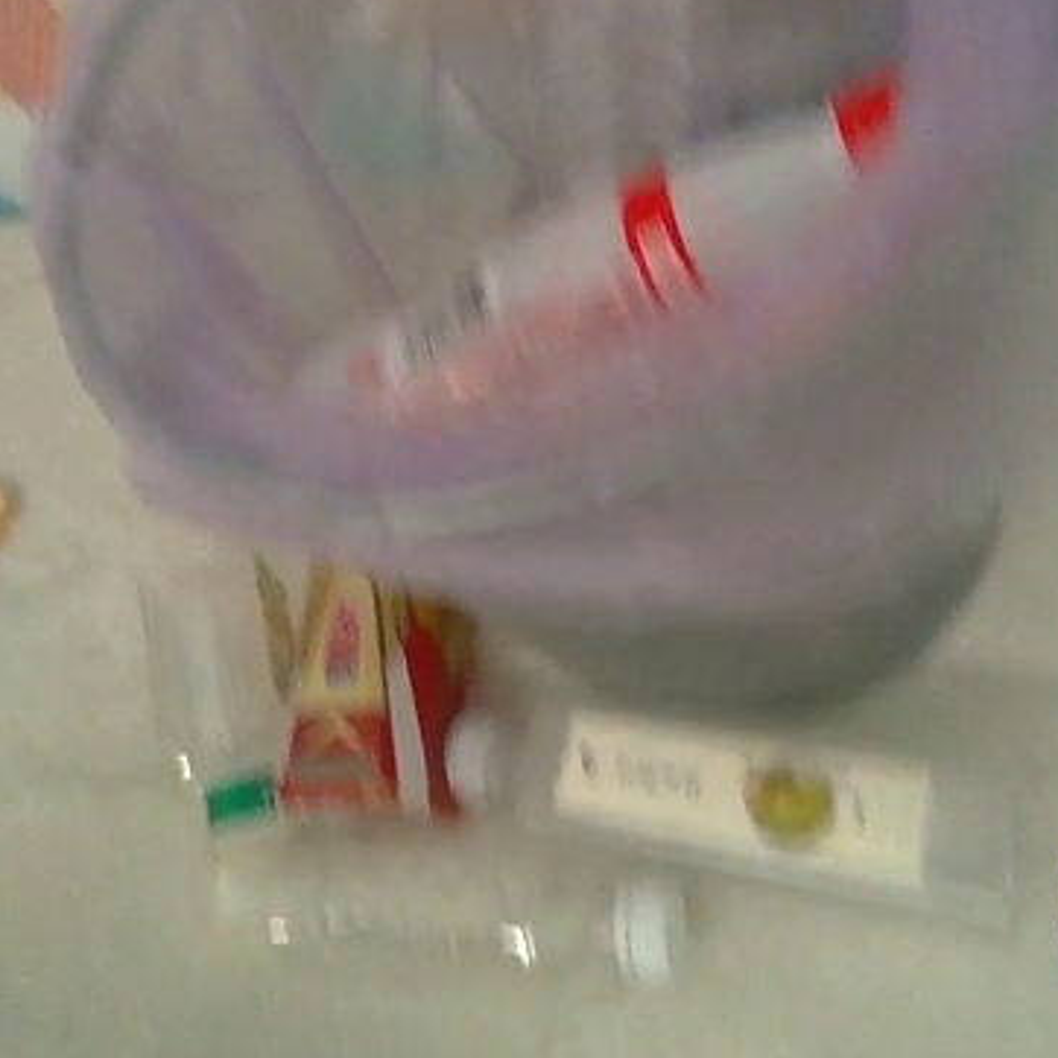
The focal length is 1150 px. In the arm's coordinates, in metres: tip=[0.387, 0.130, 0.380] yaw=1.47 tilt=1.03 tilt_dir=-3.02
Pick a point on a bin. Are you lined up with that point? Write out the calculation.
Bin: pixel (723, 518)
Spot straight below the gripper: (867, 1046)
Gap right in the picture: about 0.008 m (measured in the arm's xy plane; from this camera angle, the point appears left of the landing spot)
Gap up in the picture: about 0.079 m
Picture right, in the arm's axes = (cos(yaw), sin(yaw)) = (cos(1.47), sin(1.47)) = (0.101, 0.995)
Picture up, in the arm's axes = (-sin(yaw), cos(yaw)) = (-0.995, 0.101)
Move = gap right * picture right + gap up * picture up = 0.008 * (0.101, 0.995) + 0.079 * (-0.995, 0.101) = (-0.078, 0.016) m
Target = tip + move = (0.387, 0.130) + (-0.078, 0.016) = (0.309, 0.146) m
Distance to move = sqrt((-0.078)^2 + 0.016^2) = 0.080 m
Lined up (within 0.02 m)? 0.080 >= 0.02, so no
